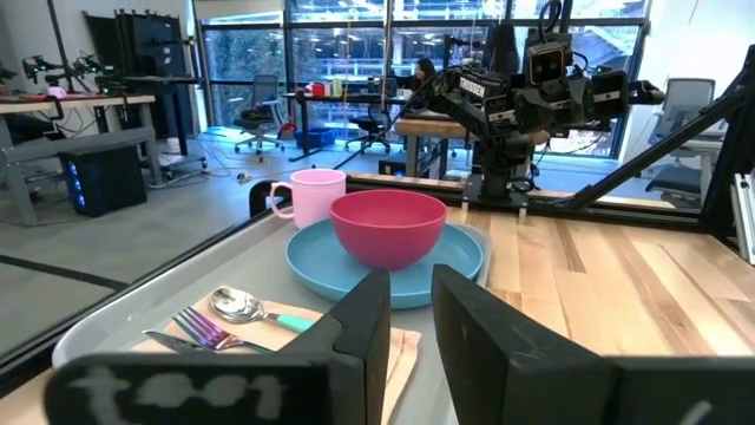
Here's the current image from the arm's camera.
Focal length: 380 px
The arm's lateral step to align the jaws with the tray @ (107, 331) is 0.274 metres left.
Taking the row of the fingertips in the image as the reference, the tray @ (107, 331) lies below it.
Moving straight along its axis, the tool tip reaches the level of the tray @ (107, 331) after 0.207 metres.
